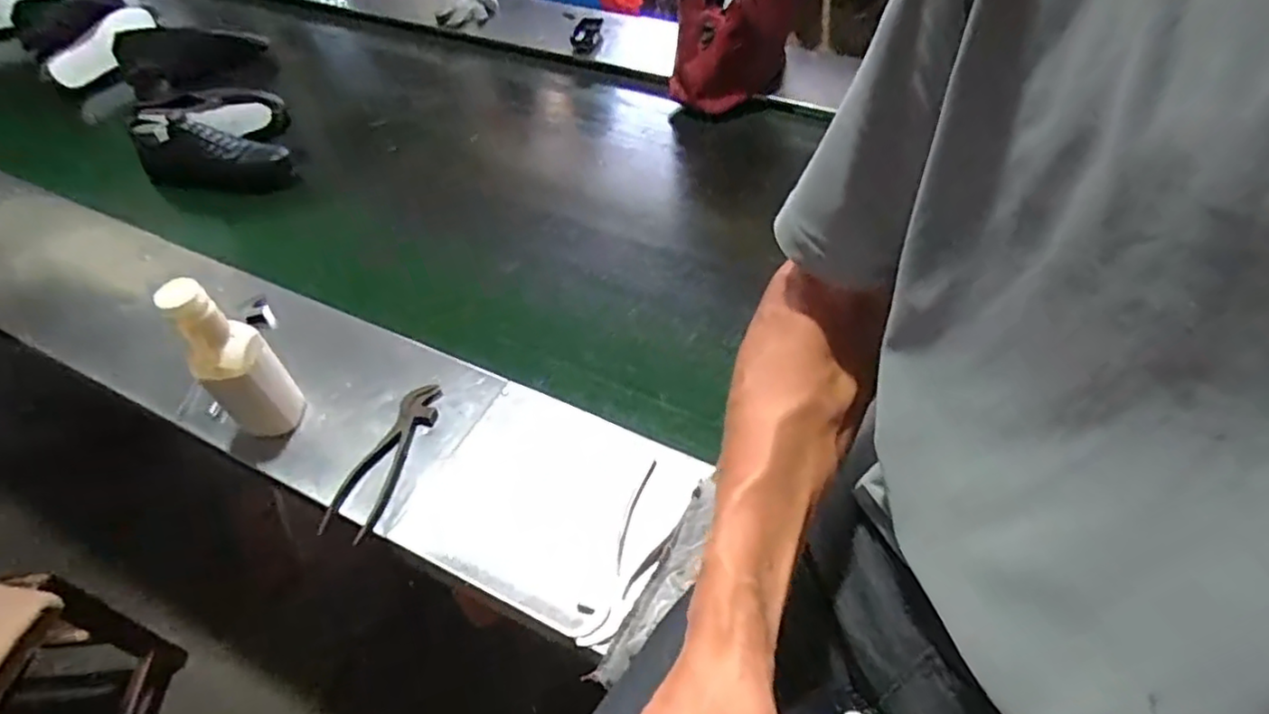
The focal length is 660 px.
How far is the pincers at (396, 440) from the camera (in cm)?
71.2
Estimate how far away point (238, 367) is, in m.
0.642
